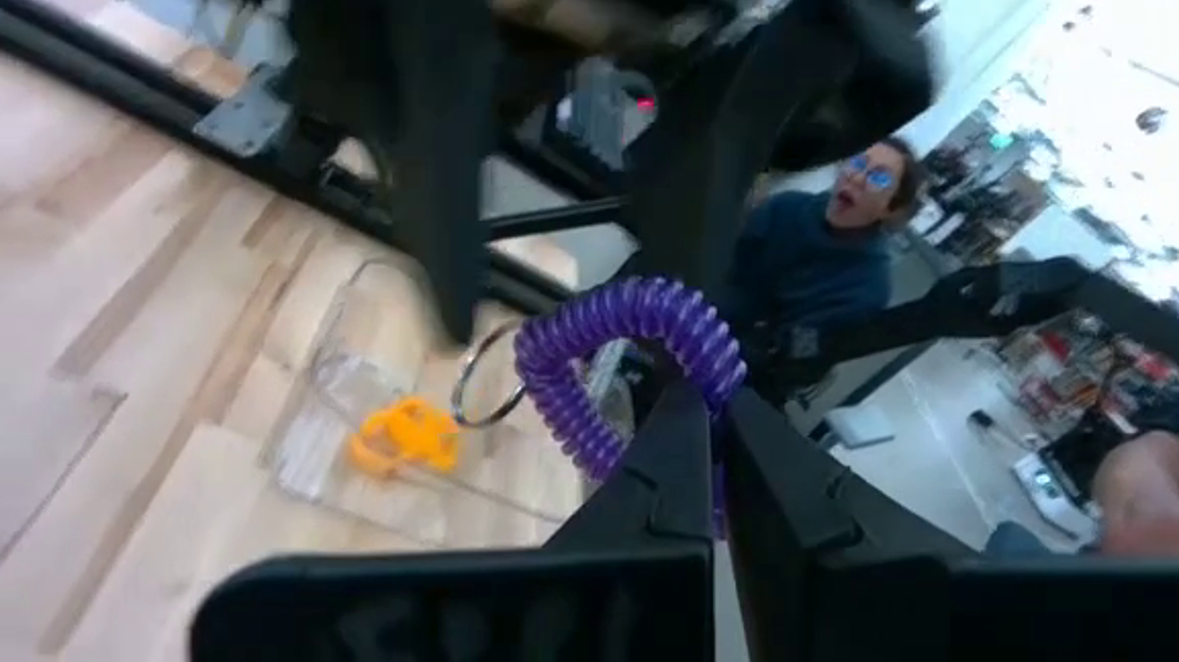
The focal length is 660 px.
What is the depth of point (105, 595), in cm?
35.3
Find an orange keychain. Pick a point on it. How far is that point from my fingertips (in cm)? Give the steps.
Where the fingertips would meet: at (721, 416), depth ≈ 11.0 cm
Orange keychain: at (405, 436), depth ≈ 53.1 cm
Forward = object depth - fingertip depth = 53.1 - 11.0 = 42.1 cm
Right of the fingertips ≈ -21.4 cm
Down from the fingertips ≈ 9.0 cm
Total distance = √(forward² + right² + down²) = √(42.1² + (-21.4)² + 9.0²) = 48.1 cm
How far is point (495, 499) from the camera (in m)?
0.567
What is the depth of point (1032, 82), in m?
4.011
